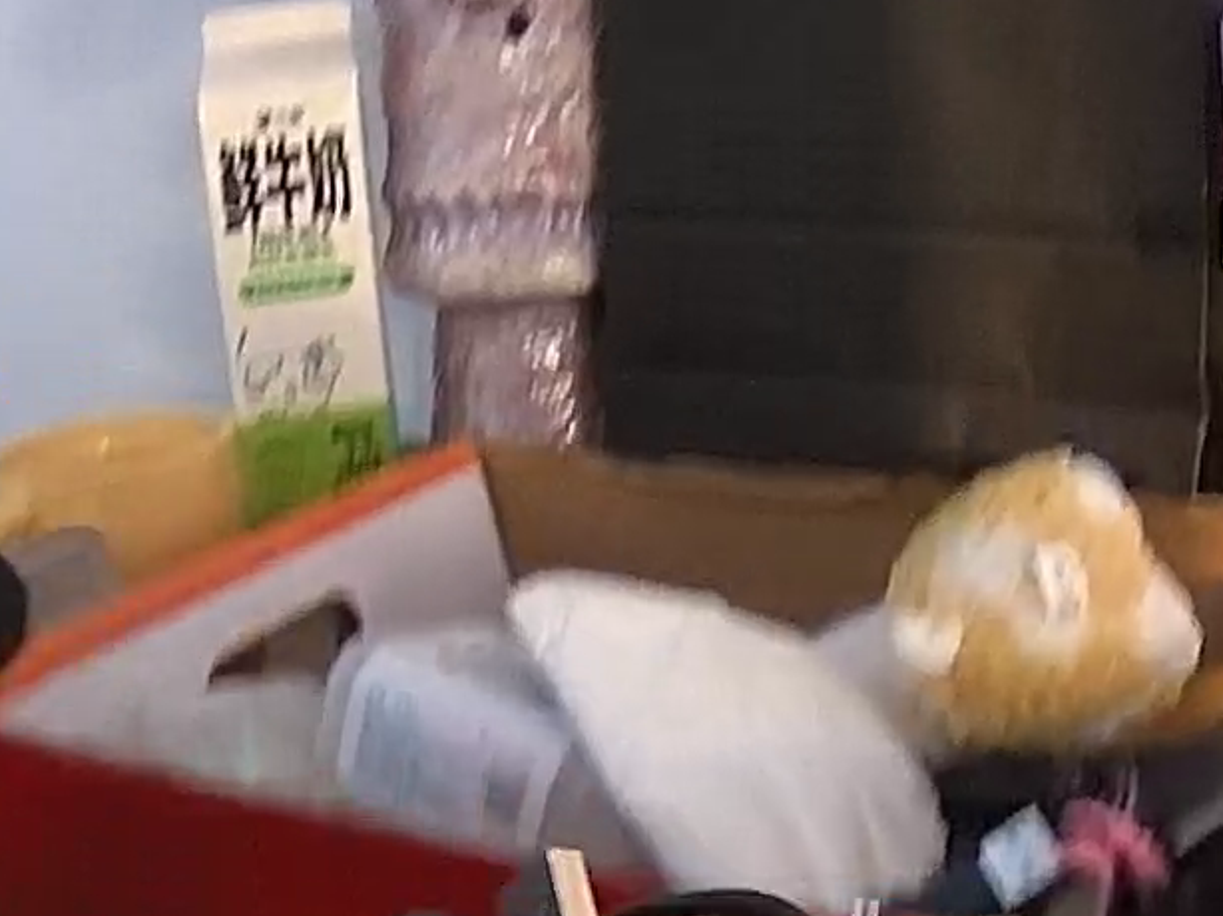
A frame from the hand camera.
Prompt: Planning a pinch grasp on the yellow plush toy located at [1036, 622]: how wide is it?
Response: 5.6 cm

Prompt: Work out how far the yellow plush toy located at [1036, 622] is from the camera's viewpoint.
Response: 27.3 cm

